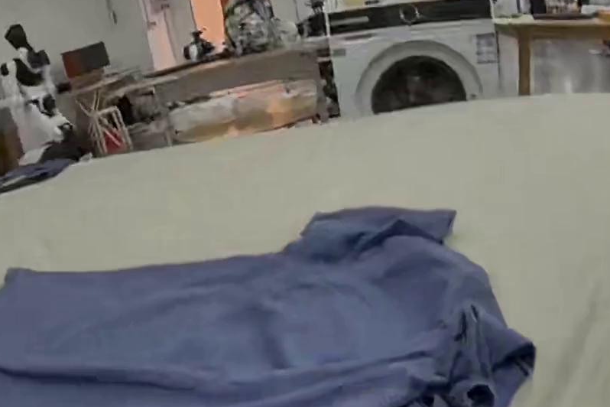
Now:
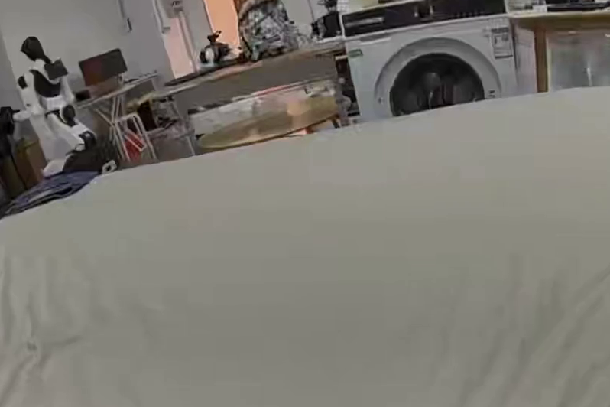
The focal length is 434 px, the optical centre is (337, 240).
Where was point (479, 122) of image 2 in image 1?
[464, 120]
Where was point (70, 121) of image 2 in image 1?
[50, 111]
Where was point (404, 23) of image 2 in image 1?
[390, 24]
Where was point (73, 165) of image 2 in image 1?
[49, 155]
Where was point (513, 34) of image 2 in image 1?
[497, 40]
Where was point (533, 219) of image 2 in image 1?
[516, 213]
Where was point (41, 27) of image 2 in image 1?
[27, 16]
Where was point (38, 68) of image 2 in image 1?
[21, 57]
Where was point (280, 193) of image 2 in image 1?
[259, 184]
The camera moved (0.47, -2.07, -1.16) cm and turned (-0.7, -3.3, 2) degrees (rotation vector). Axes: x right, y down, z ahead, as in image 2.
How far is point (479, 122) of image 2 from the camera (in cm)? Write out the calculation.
Same point in image 1: (464, 120)
Lens distortion: too large to triangulate
Depth by eye ≈ 88.0 cm
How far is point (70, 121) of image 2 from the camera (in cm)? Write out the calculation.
Same point in image 1: (50, 111)
Lens distortion: too large to triangulate
Depth by eye ≈ 350.8 cm
